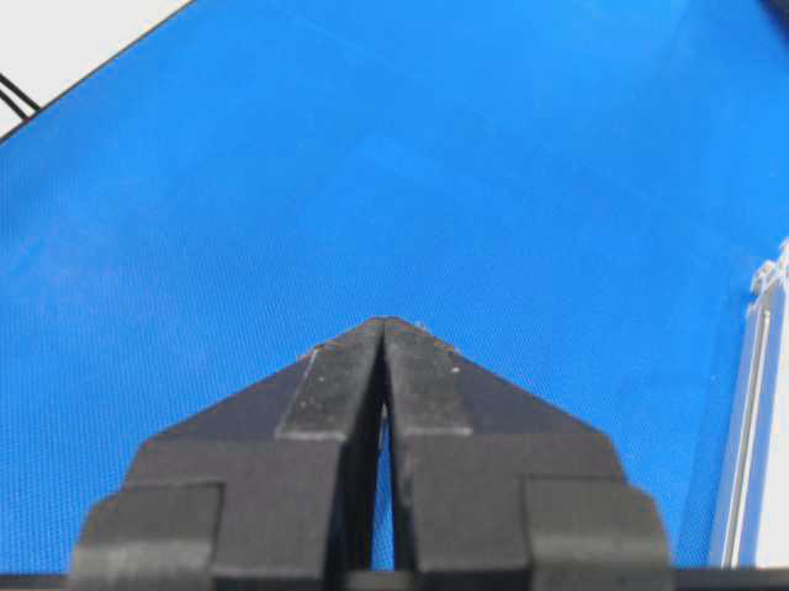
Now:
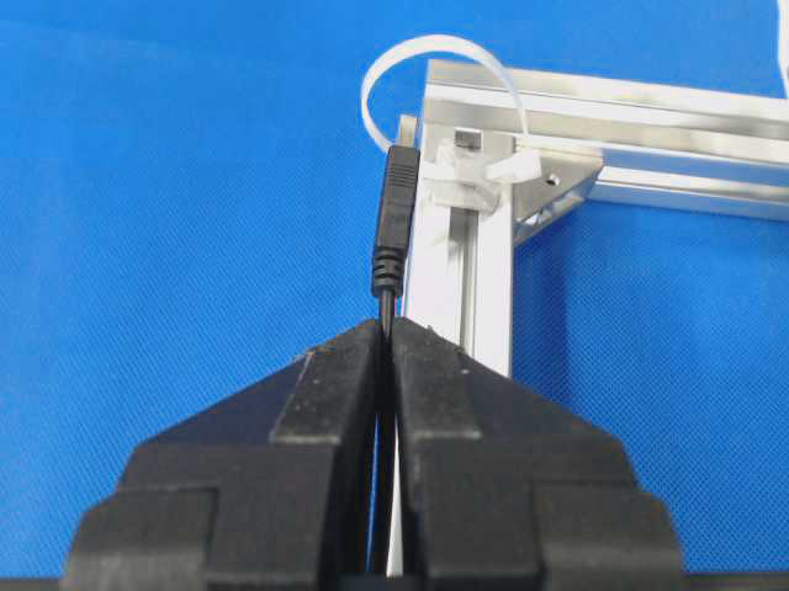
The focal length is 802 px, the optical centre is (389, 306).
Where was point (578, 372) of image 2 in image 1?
out of view
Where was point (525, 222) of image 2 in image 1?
out of view
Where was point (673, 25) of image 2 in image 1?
out of view
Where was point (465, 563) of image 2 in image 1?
on the gripper
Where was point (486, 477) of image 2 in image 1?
on the gripper
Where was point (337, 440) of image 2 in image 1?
on the gripper
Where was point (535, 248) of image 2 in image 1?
out of view
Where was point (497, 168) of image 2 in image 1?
out of view
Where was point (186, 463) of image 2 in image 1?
on the gripper
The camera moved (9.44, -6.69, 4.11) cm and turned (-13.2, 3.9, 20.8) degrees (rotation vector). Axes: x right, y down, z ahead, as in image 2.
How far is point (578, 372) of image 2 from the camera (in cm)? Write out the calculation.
Match in image 1: out of view, so can't triangulate
Depth ≈ 24.0 cm
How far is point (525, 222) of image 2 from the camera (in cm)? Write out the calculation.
Match in image 1: out of view, so can't triangulate
Depth ≈ 24.2 cm
